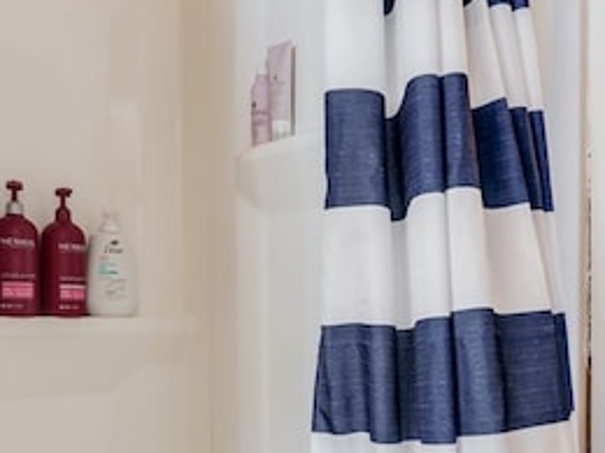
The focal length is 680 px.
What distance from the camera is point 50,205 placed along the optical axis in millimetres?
1518

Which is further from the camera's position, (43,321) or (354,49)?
(43,321)

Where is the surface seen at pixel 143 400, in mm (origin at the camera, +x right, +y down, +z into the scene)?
(-348, 395, 1551)

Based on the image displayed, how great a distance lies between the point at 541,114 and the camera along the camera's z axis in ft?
3.47

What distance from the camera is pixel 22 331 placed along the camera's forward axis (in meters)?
1.40

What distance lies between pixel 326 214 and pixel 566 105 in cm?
47

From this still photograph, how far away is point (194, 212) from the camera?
167 centimetres

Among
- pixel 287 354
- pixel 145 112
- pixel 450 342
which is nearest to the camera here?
pixel 450 342

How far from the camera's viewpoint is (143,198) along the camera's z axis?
5.39ft

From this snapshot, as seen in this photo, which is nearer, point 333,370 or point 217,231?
point 333,370

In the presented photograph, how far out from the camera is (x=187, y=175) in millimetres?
1696

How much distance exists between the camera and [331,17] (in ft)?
3.62

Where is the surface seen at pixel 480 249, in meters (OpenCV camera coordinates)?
(0.25, 0.03, 0.94)

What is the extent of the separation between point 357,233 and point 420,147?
0.16 metres

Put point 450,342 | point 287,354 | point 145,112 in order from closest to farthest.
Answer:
point 450,342, point 287,354, point 145,112

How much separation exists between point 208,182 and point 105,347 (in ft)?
1.41

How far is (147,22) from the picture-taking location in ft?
5.61

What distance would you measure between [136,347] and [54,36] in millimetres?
669

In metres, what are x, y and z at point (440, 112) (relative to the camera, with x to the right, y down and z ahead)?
(0.21, -0.17, 1.01)

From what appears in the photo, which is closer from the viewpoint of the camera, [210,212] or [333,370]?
[333,370]

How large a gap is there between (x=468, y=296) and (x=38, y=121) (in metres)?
1.01

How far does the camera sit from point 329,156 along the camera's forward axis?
1.08 m

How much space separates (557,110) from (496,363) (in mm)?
500
